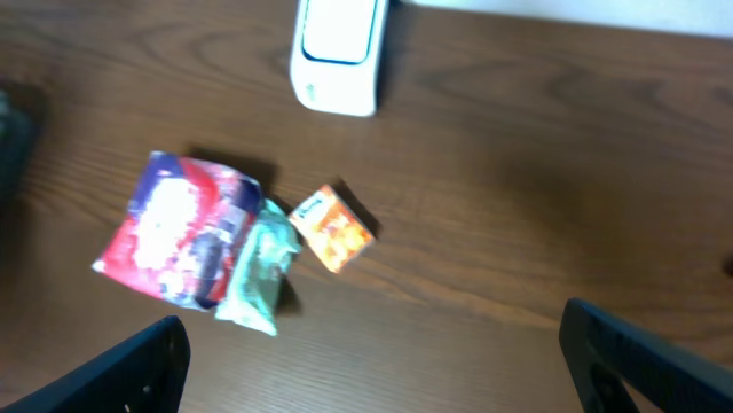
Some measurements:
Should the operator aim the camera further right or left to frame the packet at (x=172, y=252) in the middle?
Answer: left
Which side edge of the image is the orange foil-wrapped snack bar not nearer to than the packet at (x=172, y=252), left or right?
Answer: left
